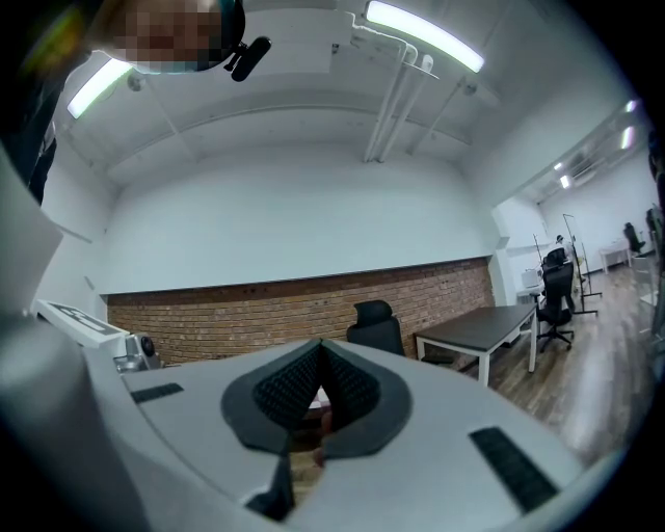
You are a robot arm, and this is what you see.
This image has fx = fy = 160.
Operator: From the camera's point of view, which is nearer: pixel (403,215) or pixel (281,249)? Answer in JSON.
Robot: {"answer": "pixel (281,249)"}
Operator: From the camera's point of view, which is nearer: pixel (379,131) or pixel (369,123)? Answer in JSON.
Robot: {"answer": "pixel (379,131)"}
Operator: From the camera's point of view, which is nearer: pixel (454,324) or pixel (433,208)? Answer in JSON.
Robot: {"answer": "pixel (454,324)"}
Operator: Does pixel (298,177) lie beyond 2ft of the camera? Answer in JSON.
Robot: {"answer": true}
